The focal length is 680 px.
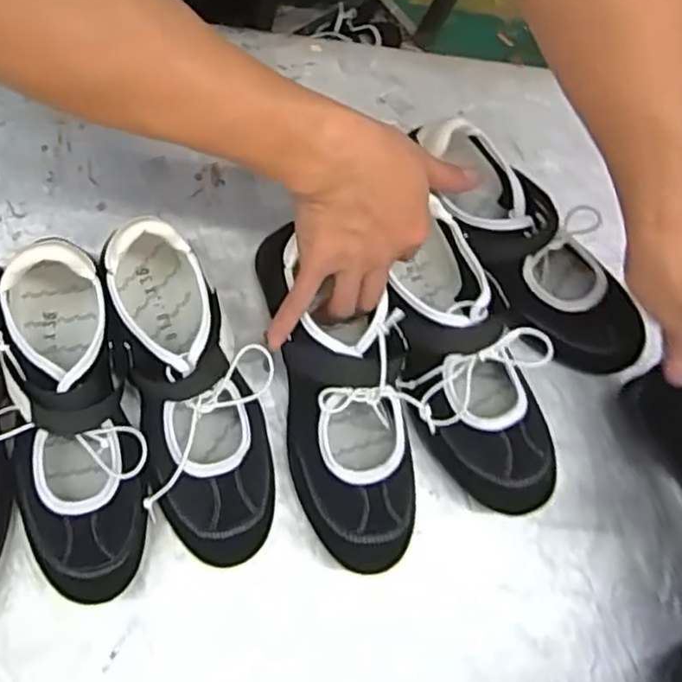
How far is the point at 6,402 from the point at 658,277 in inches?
16.09

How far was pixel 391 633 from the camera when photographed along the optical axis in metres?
0.531

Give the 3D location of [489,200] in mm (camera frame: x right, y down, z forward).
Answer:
(120, -120, 578)

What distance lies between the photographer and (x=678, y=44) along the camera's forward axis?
0.349m

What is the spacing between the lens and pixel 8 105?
0.520 m

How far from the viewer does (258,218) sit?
55.4 centimetres

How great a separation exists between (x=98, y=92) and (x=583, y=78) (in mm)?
259

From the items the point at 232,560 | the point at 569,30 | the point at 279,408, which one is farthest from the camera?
the point at 279,408

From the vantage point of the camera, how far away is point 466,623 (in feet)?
1.778

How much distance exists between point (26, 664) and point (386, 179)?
1.285ft

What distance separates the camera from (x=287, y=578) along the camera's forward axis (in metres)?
0.523

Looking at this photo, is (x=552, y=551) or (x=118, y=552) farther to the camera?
(x=552, y=551)

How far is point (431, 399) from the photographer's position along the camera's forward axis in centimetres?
50.6

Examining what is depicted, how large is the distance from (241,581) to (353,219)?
0.883 feet

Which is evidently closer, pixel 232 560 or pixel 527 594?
pixel 232 560

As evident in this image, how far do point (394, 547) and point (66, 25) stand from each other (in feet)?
1.269

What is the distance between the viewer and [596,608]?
1.849 ft

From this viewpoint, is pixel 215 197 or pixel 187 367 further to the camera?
pixel 215 197

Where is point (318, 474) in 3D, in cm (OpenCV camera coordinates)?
(-1.9, 8.3, 48.5)

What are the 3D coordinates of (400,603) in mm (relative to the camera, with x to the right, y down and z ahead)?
(34, 172, 536)

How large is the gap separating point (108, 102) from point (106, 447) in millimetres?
237

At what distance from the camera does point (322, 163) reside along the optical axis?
376mm

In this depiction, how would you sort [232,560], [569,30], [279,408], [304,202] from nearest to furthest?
1. [569,30]
2. [304,202]
3. [232,560]
4. [279,408]
